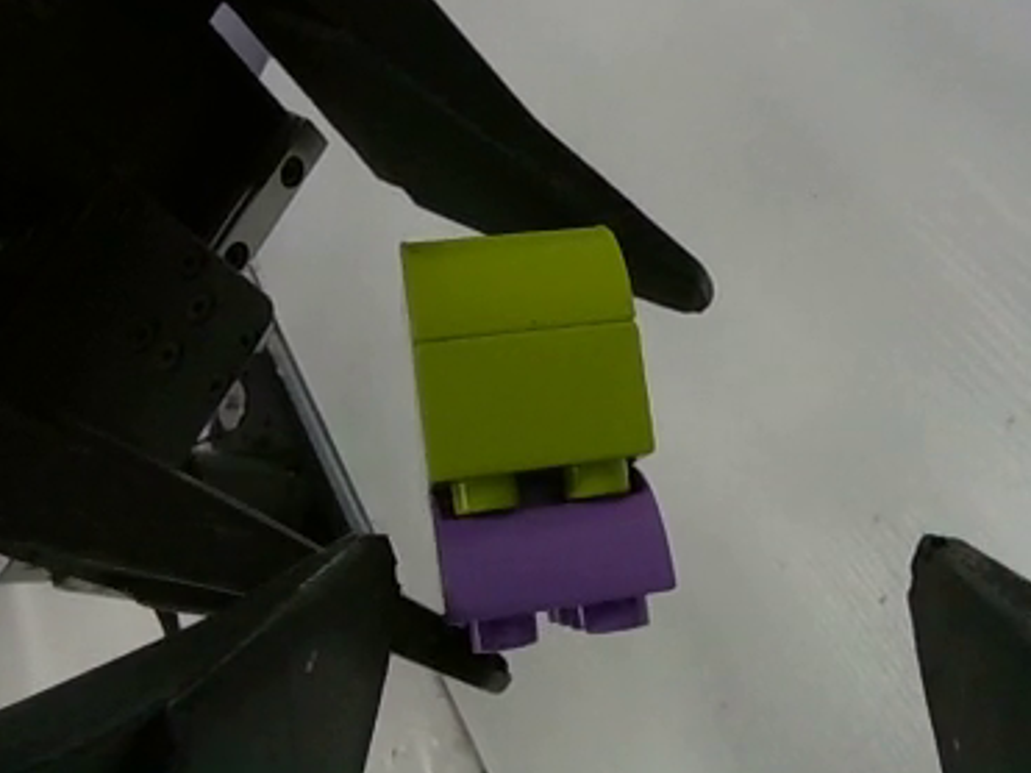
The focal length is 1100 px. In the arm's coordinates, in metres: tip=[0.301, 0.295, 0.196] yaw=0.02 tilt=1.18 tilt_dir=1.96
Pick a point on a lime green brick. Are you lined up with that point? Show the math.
Lime green brick: pixel (551, 396)
Spot straight below the gripper: (658, 557)
Offset right in the image: about -0.010 m
Offset up in the image: about 0.022 m
Image right, in the arm's axes = (cos(yaw), sin(yaw)) = (cos(0.02), sin(0.02)) = (1.000, 0.020)
Image up, in the arm's axes = (-sin(yaw), cos(yaw)) = (-0.020, 1.000)
Move = offset right * image right + offset up * image up = -0.010 * (1.000, 0.020) + 0.022 * (-0.020, 1.000) = (-0.010, 0.022) m
Target = tip + move = (0.301, 0.295) + (-0.010, 0.022) = (0.291, 0.317) m
Distance to move = sqrt((-0.010)^2 + 0.022^2) = 0.024 m
Lined up (within 0.02 m)? 0.024 >= 0.02, so no
